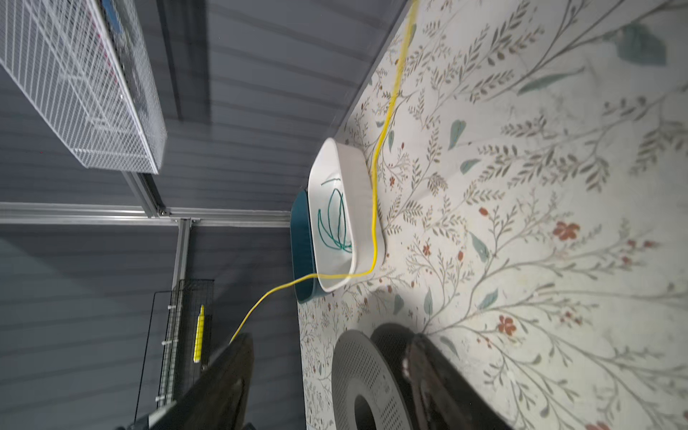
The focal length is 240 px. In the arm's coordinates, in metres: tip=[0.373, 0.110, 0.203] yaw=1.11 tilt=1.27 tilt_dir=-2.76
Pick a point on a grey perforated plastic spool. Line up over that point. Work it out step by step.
Grey perforated plastic spool: pixel (361, 375)
Spot straight below the gripper: (583, 310)
Error right in the picture ≈ -0.204 m
Error up in the picture ≈ -0.098 m
Picture right, in the arm's axes = (cos(yaw), sin(yaw)) = (cos(1.11), sin(1.11)) = (0.445, 0.896)
Picture up, in the arm's axes = (-sin(yaw), cos(yaw)) = (-0.896, 0.445)
Move = error right × picture right + error up × picture up = -0.204 × (0.445, 0.896) + (-0.098) × (-0.896, 0.445) = (-0.003, -0.226) m
Goal = tip + move = (0.373, 0.110) + (-0.003, -0.226) = (0.370, -0.116) m
Length of the move = √((-0.003)² + (-0.226)²) = 0.226 m
Lined up before the move (within 0.02 m)? 0.226 ≥ 0.02, so no
